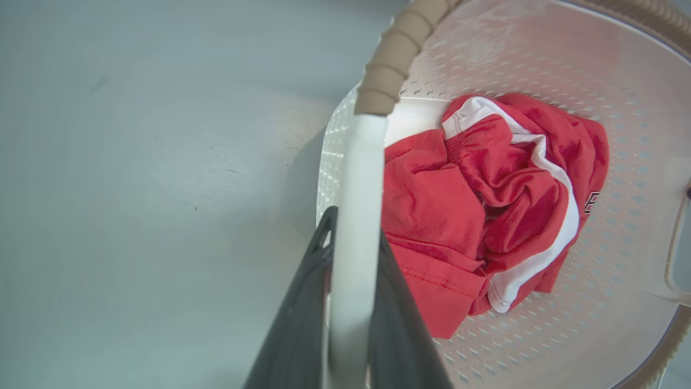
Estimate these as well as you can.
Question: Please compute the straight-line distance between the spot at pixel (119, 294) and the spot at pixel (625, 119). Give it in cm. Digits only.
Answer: 42.6

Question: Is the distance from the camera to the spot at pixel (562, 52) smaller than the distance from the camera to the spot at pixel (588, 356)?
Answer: Yes.

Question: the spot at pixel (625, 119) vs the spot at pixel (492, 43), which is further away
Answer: spot at pixel (625, 119)

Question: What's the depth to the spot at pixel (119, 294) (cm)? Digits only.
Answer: 20.0

